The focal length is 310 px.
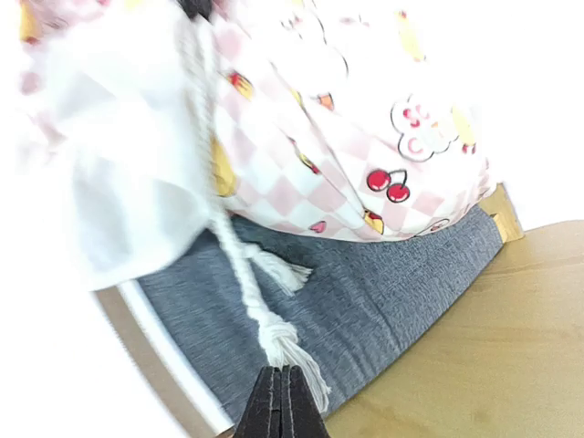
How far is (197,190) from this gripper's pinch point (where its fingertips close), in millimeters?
101

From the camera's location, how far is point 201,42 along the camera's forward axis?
5.48 inches

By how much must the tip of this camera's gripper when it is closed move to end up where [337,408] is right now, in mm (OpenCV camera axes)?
(39, 87, 108)

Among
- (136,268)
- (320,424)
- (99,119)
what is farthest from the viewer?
(136,268)

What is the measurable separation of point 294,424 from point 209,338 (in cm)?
14.6

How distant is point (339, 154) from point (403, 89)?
0.158ft

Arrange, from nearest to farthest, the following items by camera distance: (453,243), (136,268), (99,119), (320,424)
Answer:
1. (320,424)
2. (99,119)
3. (136,268)
4. (453,243)

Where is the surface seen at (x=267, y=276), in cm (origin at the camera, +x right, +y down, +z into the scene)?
(-1.2, 3.9, 21.3)

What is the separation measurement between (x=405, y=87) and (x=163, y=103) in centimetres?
11.9

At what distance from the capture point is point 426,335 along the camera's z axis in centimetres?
23.3

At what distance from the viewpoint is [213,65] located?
14.5cm

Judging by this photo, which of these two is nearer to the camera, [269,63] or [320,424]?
[320,424]

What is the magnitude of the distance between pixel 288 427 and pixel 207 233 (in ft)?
0.521

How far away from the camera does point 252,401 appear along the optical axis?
0.072m

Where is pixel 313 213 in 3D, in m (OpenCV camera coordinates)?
(0.015, -0.003, 0.164)

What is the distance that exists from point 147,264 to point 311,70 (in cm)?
14.5

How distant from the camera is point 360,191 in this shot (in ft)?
0.518

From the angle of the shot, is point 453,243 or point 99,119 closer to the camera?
point 99,119

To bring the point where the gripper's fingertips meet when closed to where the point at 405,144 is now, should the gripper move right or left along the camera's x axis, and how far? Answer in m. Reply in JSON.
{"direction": "right", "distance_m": 0.061}

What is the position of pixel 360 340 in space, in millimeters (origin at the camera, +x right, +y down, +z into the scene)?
(57, 91, 219)

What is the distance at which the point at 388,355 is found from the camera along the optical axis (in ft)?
0.727

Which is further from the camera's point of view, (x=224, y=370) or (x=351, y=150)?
(x=224, y=370)

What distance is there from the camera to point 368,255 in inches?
9.26

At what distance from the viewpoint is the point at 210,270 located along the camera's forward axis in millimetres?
205

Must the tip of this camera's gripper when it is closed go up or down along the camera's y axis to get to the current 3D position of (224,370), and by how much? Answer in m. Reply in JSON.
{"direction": "down", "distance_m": 0.048}

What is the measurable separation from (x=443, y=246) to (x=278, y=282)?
0.514 ft

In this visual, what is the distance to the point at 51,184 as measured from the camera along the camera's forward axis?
148mm
